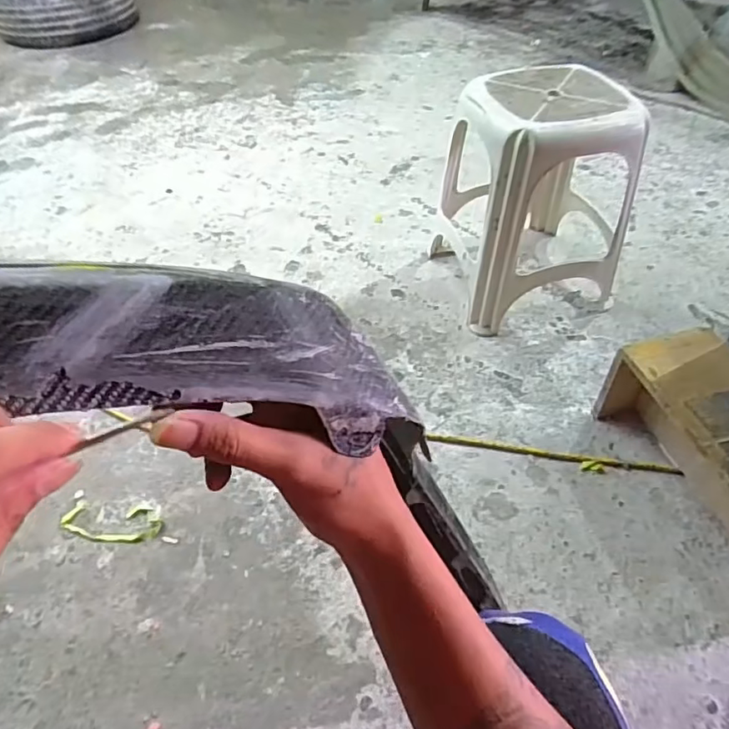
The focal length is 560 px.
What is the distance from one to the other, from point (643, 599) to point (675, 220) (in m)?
1.161

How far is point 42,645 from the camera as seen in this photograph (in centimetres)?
85.4

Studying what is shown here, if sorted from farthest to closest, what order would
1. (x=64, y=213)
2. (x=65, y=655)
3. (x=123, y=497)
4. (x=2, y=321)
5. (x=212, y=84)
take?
(x=212, y=84) > (x=64, y=213) > (x=123, y=497) > (x=65, y=655) > (x=2, y=321)

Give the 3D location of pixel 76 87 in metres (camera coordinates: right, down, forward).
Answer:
(-1.226, -1.176, 2.364)

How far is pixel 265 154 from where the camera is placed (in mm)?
1918

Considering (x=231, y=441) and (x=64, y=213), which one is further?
(x=64, y=213)

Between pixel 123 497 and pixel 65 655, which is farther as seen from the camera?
pixel 123 497

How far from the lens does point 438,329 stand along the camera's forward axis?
4.257 ft

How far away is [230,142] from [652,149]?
57.93 inches

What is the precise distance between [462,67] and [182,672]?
8.337 feet

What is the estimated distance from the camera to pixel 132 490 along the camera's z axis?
3.379ft

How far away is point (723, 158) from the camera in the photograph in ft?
6.149

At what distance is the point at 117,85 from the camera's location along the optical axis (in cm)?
237.5

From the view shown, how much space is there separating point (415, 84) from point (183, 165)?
3.547 ft

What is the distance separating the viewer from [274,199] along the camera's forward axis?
5.645ft

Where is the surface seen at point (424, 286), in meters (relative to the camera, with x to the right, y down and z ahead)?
(0.151, -0.197, 1.405)

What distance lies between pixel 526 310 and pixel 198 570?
3.027 ft

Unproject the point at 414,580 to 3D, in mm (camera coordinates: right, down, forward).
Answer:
(26, 113, 289)

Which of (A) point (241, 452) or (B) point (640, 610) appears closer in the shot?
(A) point (241, 452)

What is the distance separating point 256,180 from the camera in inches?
70.77

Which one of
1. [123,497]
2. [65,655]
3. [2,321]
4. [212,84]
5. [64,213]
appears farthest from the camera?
[212,84]

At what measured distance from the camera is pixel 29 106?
2.253 metres

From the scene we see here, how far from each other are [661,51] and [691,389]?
1863mm
